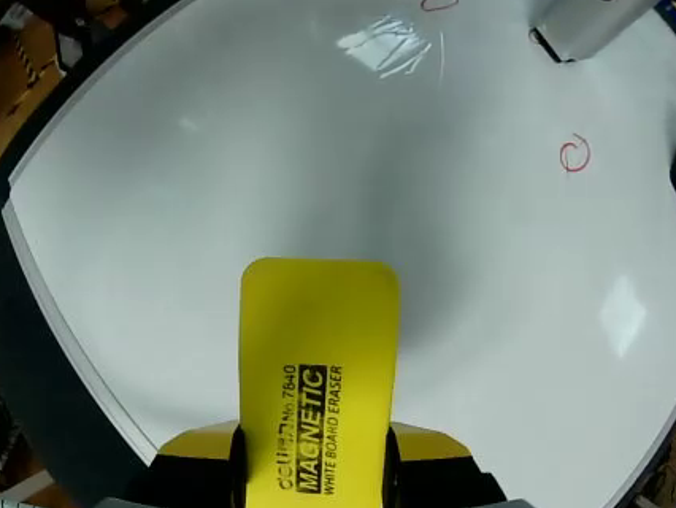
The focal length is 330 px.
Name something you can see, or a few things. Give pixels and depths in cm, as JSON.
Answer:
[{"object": "eraser", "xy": [319, 370], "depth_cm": 8.8}]

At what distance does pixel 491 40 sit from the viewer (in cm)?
20.2

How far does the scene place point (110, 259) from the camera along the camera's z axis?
0.589ft

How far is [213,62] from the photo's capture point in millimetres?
197

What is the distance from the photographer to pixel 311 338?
0.293 feet

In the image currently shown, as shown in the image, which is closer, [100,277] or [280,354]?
[280,354]

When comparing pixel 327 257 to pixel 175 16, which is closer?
pixel 327 257

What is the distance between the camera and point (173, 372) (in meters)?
0.17

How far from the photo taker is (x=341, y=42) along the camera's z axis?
19.9cm

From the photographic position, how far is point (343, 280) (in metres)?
0.09

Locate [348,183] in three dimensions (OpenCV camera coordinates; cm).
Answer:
(0.6, -4.0, 18.5)

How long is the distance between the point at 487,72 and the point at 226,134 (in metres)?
0.18

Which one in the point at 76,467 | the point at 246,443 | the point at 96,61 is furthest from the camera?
the point at 96,61

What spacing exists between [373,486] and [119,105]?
276 mm

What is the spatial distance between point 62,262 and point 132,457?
0.15 metres

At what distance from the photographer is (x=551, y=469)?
0.16 meters

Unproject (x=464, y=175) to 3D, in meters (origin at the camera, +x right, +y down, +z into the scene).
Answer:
(0.075, -0.048, 0.186)

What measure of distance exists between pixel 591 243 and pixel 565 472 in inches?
6.45
